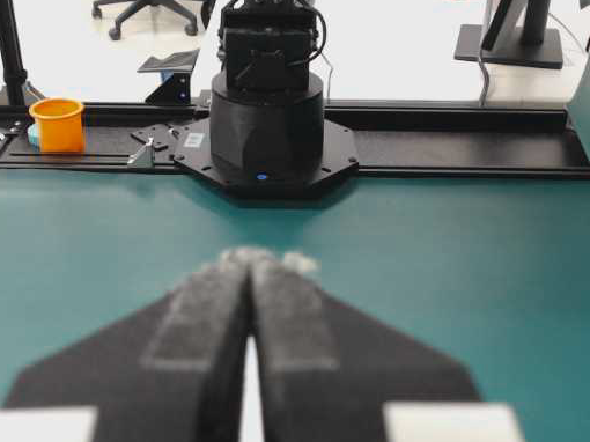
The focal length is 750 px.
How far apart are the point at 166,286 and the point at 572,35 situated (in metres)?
1.036

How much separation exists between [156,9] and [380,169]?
10.844ft

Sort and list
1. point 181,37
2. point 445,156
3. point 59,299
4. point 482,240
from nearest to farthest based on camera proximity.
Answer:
1. point 59,299
2. point 482,240
3. point 445,156
4. point 181,37

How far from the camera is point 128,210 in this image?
76.0 centimetres

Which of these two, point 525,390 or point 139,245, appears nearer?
point 525,390

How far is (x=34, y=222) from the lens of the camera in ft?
2.400

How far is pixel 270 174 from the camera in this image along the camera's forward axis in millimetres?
791

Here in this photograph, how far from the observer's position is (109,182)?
814 millimetres

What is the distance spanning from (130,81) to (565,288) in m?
2.491

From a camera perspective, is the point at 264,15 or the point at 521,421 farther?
the point at 264,15

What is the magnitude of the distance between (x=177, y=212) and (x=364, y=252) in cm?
19.7

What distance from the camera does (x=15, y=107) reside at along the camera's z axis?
3.095 ft

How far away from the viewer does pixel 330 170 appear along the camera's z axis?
0.808m

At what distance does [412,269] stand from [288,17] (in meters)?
0.273

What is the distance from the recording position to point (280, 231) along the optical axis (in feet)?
2.412

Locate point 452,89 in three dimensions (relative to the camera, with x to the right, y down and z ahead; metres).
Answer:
(0.232, -0.193, 1.124)

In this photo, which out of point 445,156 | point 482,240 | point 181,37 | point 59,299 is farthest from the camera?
point 181,37

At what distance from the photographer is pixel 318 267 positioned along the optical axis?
2.235 feet

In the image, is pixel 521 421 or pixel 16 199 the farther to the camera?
pixel 16 199

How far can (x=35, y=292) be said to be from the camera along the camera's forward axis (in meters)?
0.629

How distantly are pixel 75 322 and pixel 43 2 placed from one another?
12.172 ft

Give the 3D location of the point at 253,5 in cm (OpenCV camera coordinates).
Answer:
(-4.0, -21.0, 73.9)

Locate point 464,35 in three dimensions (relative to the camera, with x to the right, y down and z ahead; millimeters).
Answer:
(302, -332, 1370)
